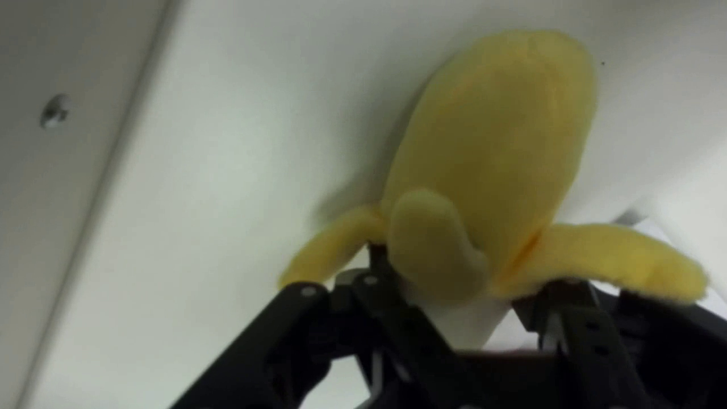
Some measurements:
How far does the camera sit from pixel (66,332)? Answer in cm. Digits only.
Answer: 20.7
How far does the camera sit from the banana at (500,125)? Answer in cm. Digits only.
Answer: 12.7
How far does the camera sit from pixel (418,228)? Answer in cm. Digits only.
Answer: 13.0
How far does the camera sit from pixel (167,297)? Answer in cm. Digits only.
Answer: 19.8
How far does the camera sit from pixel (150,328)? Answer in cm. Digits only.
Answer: 20.7
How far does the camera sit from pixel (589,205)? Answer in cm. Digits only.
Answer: 18.0
